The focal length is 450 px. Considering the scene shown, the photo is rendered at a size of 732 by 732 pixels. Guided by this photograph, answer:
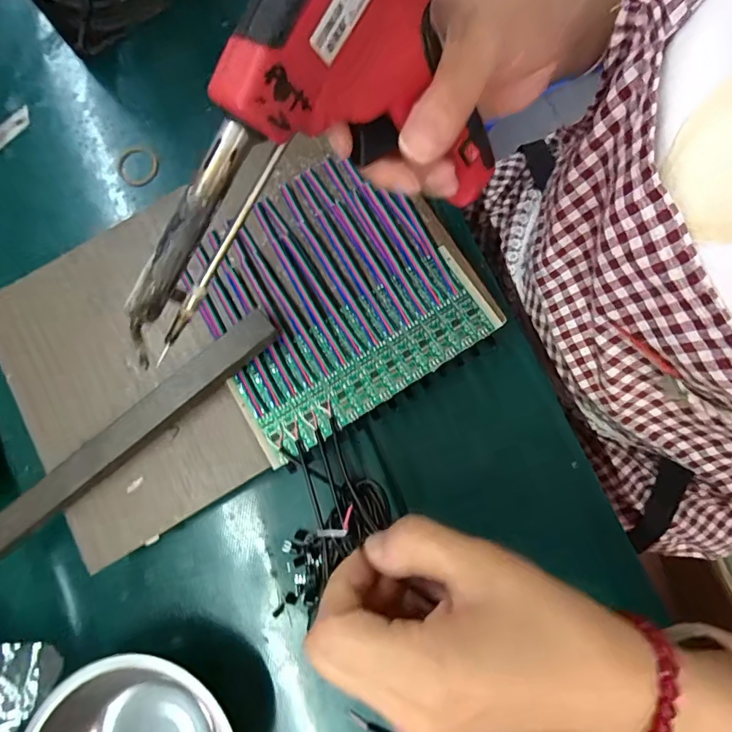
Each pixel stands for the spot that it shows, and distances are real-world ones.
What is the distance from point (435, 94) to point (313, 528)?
0.26m

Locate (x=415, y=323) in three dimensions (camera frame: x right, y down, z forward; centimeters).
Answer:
(3.1, -2.7, 28.7)

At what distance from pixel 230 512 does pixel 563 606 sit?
21.2cm

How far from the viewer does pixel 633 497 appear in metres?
0.37

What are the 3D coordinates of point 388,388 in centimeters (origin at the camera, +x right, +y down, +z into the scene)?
(1.3, 1.4, 27.9)

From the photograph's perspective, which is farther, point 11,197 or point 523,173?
point 523,173

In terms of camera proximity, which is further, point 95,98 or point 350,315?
point 95,98

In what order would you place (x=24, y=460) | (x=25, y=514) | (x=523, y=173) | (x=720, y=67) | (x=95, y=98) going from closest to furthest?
(x=720, y=67), (x=25, y=514), (x=24, y=460), (x=95, y=98), (x=523, y=173)

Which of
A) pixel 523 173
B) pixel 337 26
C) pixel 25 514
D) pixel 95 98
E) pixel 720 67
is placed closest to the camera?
pixel 337 26

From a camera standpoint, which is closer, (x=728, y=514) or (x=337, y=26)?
(x=337, y=26)

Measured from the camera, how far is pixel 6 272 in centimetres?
34.4

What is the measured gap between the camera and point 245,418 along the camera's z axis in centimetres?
28.3

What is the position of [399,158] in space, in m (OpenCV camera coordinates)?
(0.015, -0.096, 0.208)

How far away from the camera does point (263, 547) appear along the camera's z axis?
0.986 feet

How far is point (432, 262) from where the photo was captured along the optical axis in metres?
0.29

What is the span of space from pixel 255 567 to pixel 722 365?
28.3 centimetres

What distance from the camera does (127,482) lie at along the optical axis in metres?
0.28

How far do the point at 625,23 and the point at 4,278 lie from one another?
17.01 inches

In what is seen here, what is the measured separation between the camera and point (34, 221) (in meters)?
0.35

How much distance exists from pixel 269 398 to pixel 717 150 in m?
0.25

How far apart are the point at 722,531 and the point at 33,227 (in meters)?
0.61

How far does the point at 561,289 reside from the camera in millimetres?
306

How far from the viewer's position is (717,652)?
0.19 m
